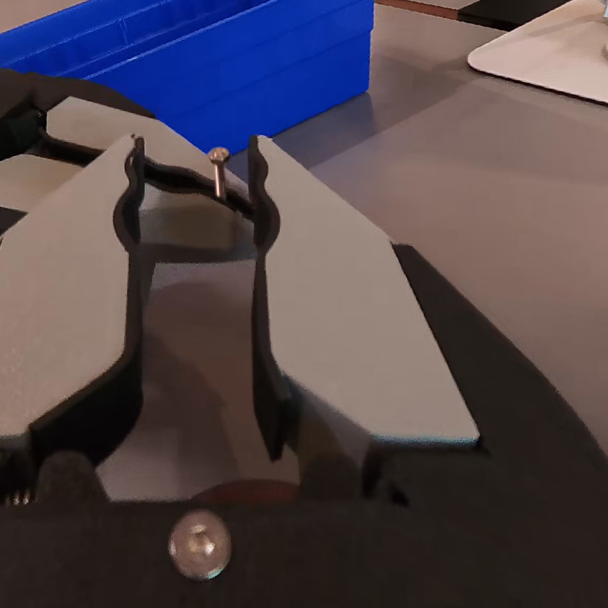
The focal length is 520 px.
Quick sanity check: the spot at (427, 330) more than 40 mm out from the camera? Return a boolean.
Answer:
True
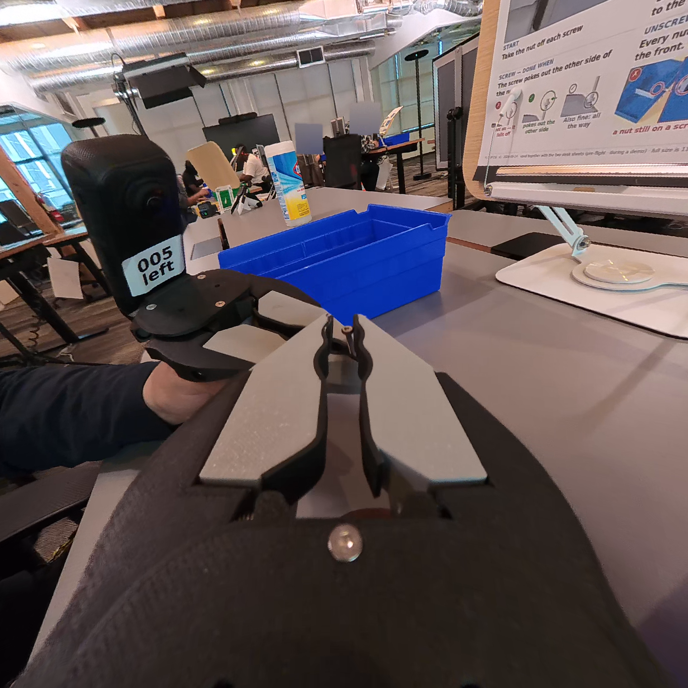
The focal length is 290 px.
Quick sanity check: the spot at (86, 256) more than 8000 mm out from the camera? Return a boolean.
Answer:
False
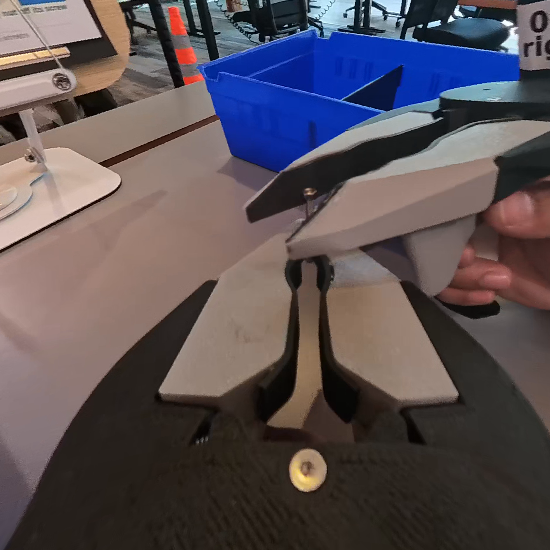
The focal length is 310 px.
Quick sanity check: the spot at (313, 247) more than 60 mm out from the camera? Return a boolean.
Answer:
True
